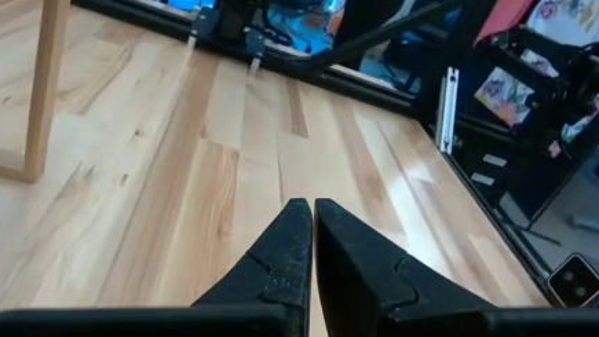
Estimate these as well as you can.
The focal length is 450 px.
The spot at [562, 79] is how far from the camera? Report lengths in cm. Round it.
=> 82 cm
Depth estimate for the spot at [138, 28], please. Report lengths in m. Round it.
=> 0.70 m
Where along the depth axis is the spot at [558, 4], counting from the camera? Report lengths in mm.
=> 3094 mm
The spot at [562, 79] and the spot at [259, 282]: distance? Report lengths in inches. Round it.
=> 36 in
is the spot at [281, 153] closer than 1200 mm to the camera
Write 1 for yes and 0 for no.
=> 1
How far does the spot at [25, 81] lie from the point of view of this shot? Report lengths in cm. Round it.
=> 43 cm
